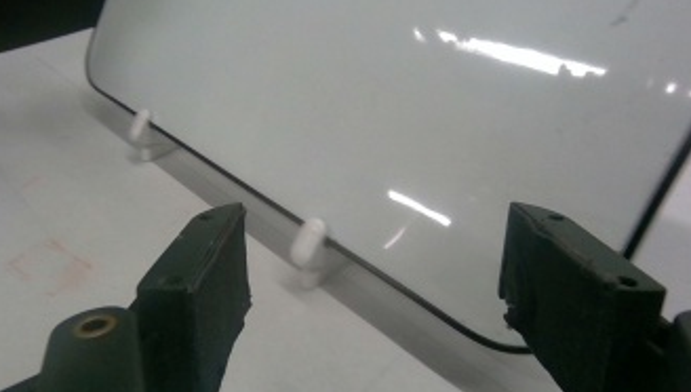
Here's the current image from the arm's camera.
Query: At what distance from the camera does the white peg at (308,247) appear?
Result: 20.6 cm
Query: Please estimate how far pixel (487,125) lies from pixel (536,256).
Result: 9.7 cm
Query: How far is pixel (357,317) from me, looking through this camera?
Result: 20.9 cm
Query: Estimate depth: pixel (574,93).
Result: 16.1 cm
